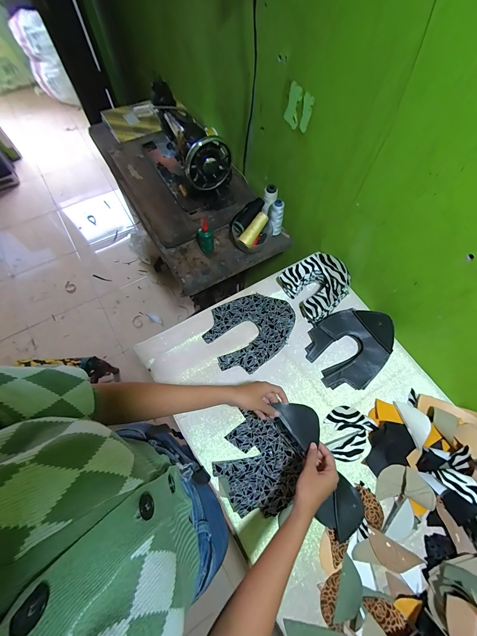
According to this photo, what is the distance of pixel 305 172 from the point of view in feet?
2.42

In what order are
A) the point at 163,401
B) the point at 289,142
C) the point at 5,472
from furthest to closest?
the point at 289,142
the point at 163,401
the point at 5,472

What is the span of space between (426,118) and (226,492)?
769 mm

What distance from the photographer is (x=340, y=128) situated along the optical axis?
0.58m

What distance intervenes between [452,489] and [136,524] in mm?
608

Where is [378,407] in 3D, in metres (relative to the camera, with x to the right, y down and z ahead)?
(0.345, 0.222, 0.614)

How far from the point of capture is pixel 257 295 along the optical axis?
2.311 ft

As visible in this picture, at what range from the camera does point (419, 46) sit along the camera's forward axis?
39.9 cm

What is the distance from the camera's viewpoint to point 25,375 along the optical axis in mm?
274

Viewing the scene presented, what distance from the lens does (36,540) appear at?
0.17 meters

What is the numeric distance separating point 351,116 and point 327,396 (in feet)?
2.01

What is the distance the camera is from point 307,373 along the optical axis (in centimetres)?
65.7

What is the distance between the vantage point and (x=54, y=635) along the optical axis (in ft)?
0.49

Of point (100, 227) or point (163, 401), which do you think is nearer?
point (163, 401)

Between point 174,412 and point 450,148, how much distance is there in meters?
0.62

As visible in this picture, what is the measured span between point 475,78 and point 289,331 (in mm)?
508

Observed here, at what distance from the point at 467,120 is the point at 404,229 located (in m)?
0.19

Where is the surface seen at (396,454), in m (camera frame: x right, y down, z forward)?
(0.357, 0.310, 0.554)

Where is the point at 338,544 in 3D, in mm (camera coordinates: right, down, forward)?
(205, 463, 495)

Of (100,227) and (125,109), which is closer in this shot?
(125,109)

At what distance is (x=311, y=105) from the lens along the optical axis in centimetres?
62.9

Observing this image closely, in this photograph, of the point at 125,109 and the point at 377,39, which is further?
the point at 125,109

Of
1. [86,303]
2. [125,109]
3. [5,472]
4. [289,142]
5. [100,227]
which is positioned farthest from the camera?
[100,227]
